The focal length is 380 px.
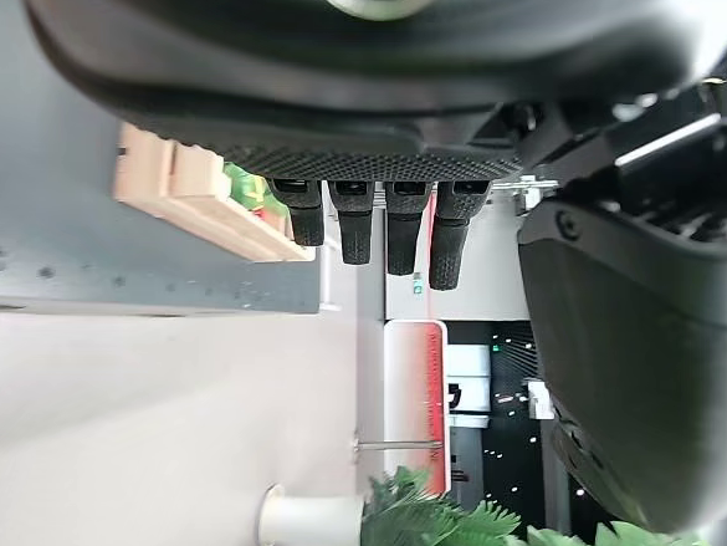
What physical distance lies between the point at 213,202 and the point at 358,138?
43.8cm

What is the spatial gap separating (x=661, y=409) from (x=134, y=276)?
535mm

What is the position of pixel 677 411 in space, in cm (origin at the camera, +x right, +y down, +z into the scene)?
(5.1, 2.2, 5.9)

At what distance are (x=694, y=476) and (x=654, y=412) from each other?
0.043ft

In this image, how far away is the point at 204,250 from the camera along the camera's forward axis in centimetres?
60.4

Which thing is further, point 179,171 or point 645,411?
point 179,171

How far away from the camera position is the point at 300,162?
0.272ft

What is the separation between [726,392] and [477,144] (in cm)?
5.4

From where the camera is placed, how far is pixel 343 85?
0.052 metres

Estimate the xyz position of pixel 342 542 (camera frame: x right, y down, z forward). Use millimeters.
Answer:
(-78, 997, 1344)

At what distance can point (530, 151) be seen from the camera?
0.207ft

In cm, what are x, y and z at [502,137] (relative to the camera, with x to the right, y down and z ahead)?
(2.3, -2.3, 6.4)

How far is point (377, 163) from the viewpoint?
3.18 inches

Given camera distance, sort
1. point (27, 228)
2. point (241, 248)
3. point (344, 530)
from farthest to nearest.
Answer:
1. point (344, 530)
2. point (241, 248)
3. point (27, 228)

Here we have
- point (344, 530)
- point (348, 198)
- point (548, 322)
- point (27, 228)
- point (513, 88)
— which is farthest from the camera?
point (344, 530)

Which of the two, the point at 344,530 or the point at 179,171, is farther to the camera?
the point at 344,530

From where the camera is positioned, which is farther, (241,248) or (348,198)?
(241,248)

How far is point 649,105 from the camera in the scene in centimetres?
5.3

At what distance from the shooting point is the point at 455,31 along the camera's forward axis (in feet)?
0.151

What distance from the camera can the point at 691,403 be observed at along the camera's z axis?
0.057m

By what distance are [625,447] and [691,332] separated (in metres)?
0.029

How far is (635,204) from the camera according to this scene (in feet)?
0.193
